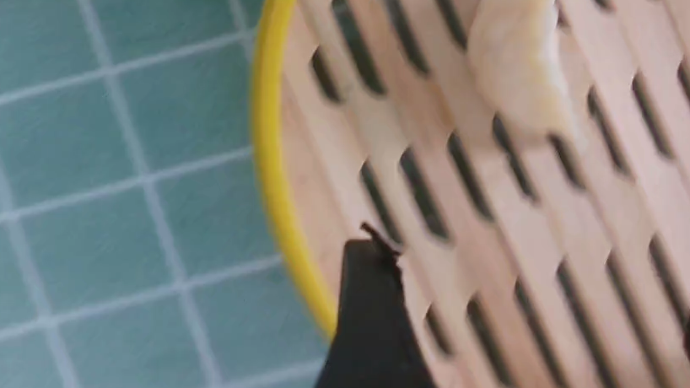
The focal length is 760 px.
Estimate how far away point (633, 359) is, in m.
0.219
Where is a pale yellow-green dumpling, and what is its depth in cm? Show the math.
Location: (515, 64)
Edges: (467, 54), (558, 47)
Apparent size = √((558 − 467)² + (54 − 47)²) = 91 px
Physical size ≈ 2.4 cm
Depth = focal length × physical size ÷ apparent size = 760 × 2.4 ÷ 91 = 20.0 cm
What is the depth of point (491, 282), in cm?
22.1
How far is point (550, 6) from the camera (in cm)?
19.8
